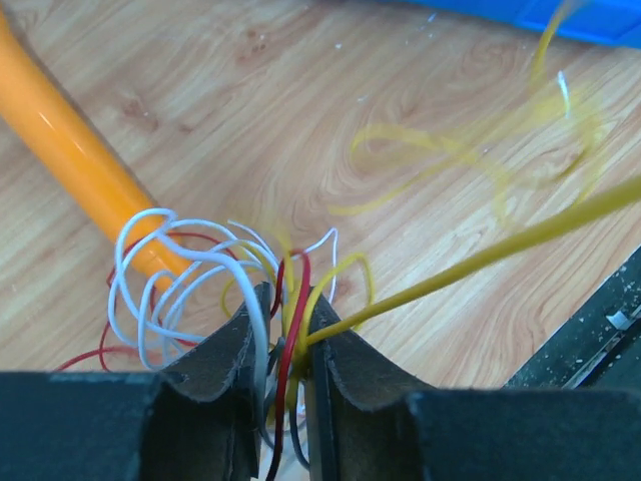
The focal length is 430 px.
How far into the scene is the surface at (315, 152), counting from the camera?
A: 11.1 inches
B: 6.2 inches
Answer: A
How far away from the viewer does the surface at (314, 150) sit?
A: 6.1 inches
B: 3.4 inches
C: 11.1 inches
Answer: C
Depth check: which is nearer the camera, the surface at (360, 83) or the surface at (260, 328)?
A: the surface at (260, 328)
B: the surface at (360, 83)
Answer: A
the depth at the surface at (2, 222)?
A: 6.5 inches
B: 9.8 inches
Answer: B
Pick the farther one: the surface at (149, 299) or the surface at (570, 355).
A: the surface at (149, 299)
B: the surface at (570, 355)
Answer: B
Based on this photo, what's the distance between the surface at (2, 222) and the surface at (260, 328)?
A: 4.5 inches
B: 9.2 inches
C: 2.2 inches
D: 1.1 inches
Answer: B
